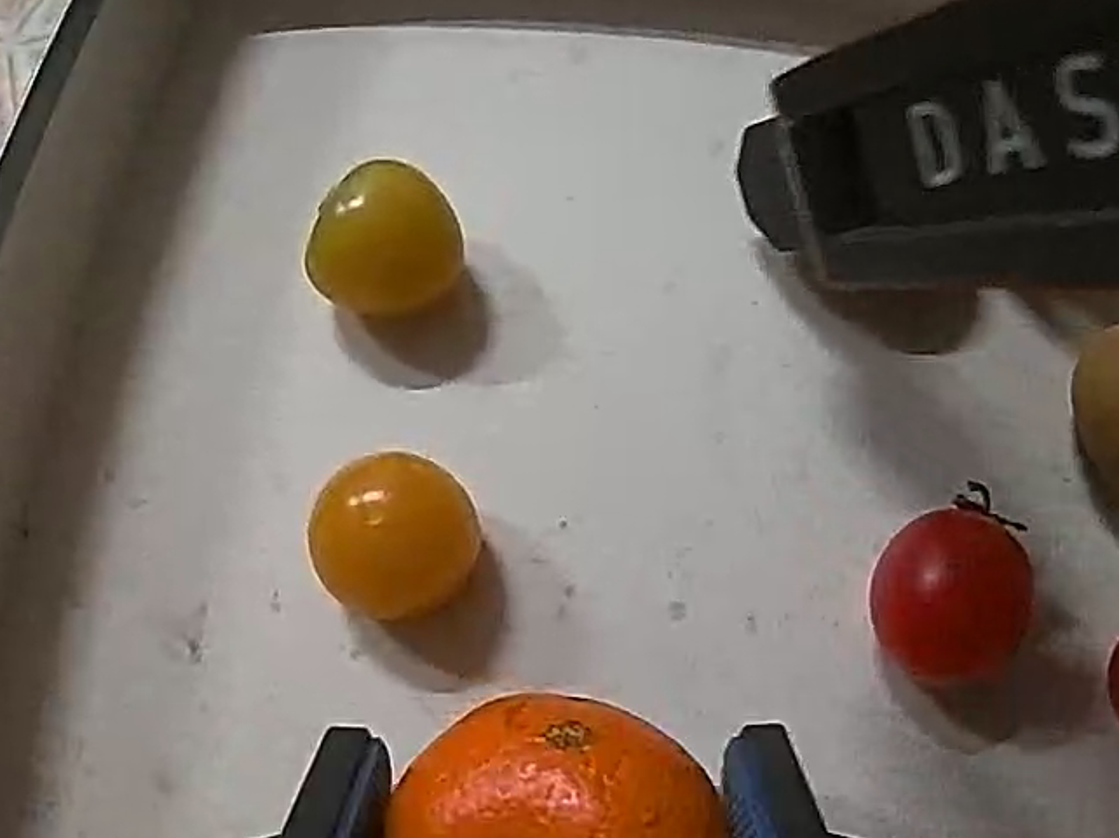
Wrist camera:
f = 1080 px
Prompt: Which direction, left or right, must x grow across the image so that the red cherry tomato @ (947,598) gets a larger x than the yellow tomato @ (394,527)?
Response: Right.

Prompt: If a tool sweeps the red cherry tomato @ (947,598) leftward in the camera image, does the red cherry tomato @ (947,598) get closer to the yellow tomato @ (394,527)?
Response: Yes.

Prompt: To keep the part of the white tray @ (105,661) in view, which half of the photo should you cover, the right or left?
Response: Right.

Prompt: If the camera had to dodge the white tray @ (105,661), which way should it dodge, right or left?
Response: Right.

